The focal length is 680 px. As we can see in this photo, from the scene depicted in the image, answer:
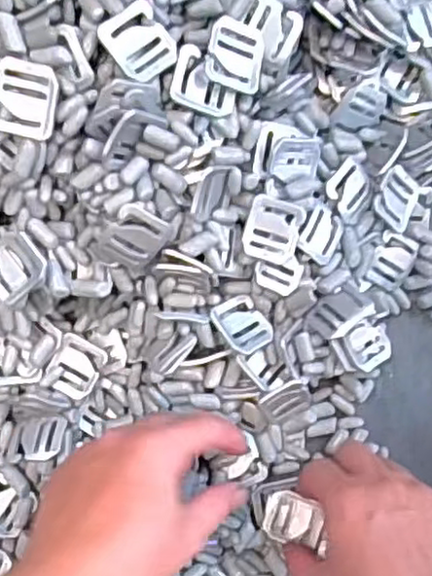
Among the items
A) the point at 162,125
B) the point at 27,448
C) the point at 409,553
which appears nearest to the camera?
the point at 409,553

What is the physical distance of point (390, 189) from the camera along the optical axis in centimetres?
41.0

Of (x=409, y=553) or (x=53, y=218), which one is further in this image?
(x=53, y=218)

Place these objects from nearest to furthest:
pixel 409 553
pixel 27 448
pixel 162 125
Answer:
pixel 409 553, pixel 162 125, pixel 27 448

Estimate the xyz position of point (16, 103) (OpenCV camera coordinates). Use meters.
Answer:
(-0.096, -0.088, 0.337)

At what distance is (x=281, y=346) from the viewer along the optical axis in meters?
0.401

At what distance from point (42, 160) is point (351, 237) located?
0.180 metres

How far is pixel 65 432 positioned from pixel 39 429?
0.051 ft

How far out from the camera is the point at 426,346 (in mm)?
436

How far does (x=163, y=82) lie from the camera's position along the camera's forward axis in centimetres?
35.8

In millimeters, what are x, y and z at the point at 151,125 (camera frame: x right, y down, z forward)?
(-32, -81, 348)

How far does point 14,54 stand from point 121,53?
5.1 centimetres

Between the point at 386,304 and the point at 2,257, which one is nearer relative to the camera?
the point at 2,257

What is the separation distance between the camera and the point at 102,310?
1.327ft

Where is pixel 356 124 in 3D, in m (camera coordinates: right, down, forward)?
(0.085, -0.098, 0.413)

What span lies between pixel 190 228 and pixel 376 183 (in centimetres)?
12.0

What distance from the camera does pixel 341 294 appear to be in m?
0.405

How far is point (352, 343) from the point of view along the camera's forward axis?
40.8 centimetres

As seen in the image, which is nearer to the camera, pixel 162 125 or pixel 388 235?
pixel 162 125

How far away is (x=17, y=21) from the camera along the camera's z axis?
0.338 metres

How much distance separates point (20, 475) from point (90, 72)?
0.762ft

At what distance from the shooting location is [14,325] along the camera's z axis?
393 millimetres

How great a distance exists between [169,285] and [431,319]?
17.2 cm
